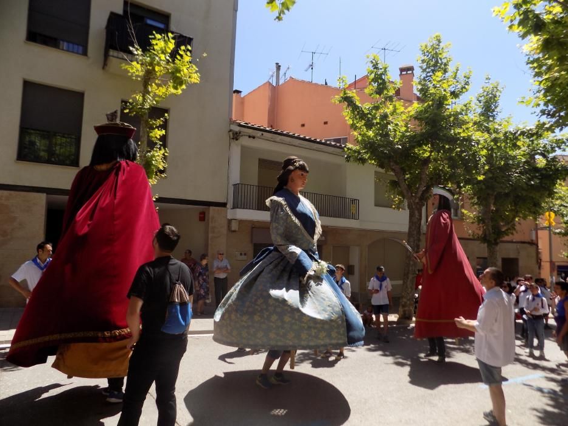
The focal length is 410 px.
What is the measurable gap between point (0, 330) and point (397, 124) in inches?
387

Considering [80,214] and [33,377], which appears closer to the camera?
[80,214]

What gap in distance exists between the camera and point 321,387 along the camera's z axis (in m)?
4.43

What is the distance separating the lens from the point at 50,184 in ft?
35.0

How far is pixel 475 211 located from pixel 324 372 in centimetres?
1943

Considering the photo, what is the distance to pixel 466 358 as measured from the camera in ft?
20.8

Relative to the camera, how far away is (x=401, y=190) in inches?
477

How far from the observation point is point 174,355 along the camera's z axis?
287 centimetres

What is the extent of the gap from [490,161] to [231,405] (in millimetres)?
11535

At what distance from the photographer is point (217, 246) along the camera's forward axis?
12.9 metres

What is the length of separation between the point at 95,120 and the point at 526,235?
24637 millimetres

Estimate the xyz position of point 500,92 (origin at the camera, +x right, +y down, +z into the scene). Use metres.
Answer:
(7.79, -4.34, 14.71)

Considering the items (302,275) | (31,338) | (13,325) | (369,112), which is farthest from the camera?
(369,112)

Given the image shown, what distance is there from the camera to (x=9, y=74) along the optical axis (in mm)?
10283

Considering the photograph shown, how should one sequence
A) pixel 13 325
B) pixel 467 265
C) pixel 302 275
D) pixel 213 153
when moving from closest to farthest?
pixel 302 275
pixel 467 265
pixel 13 325
pixel 213 153

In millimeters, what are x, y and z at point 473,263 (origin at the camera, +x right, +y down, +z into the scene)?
(9714, 2608, 21008)

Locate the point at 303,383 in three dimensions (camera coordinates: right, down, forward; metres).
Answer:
(0.22, 1.90, 4.56)

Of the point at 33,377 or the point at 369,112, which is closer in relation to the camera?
the point at 33,377

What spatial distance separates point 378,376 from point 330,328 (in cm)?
202

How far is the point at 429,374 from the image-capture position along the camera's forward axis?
531 cm

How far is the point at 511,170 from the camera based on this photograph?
12.8 meters

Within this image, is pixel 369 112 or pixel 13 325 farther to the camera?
pixel 369 112

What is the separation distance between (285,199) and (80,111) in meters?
9.46
